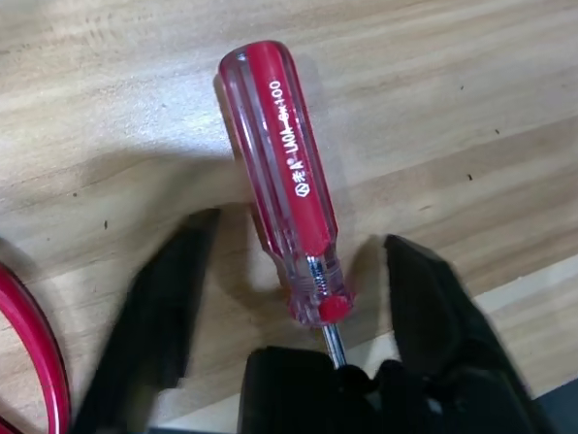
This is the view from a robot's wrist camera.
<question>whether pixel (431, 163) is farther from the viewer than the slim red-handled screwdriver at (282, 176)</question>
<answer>Yes.</answer>
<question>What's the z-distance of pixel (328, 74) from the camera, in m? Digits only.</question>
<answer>0.129</answer>
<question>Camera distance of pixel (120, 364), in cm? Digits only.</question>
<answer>7.0</answer>
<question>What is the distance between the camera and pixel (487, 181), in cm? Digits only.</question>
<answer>14.7</answer>
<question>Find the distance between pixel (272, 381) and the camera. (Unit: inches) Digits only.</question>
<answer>2.4</answer>
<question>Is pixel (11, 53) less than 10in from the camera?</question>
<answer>Yes.</answer>
